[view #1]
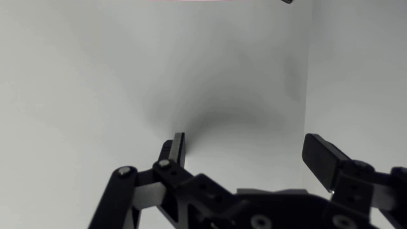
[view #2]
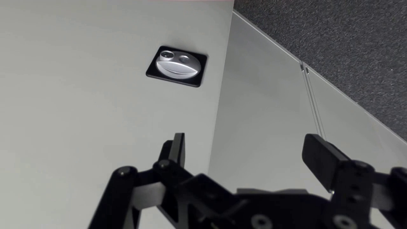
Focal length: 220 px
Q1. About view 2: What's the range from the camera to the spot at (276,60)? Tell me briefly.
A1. The depth of the spot at (276,60) is 47.0 inches.

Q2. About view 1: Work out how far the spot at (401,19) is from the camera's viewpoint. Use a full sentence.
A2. The spot at (401,19) appears at a camera distance of 21.6 inches.

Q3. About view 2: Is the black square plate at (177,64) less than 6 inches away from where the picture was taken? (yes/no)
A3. No.

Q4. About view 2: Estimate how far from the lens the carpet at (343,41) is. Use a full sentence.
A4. As far as I can tell, the carpet at (343,41) is 50.9 inches from the camera.

